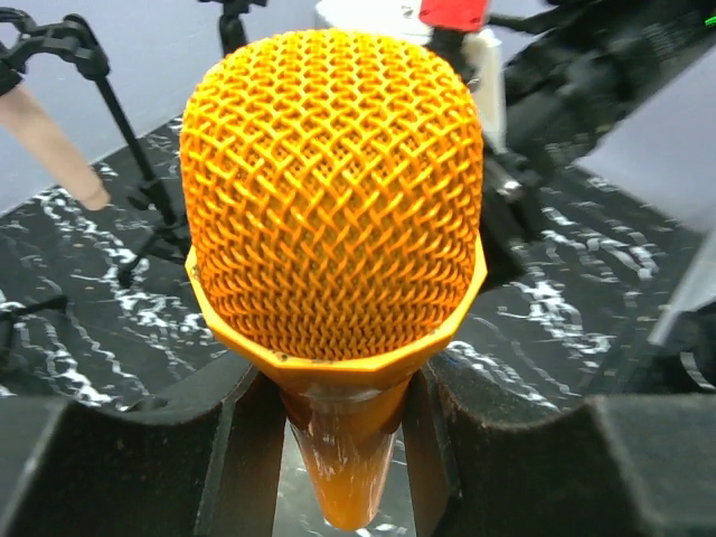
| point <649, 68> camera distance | 0.181 m |
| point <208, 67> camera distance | 0.710 m |
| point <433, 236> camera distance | 0.058 m |
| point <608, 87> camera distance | 0.184 m |
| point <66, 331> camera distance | 0.506 m |
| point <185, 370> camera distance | 0.487 m |
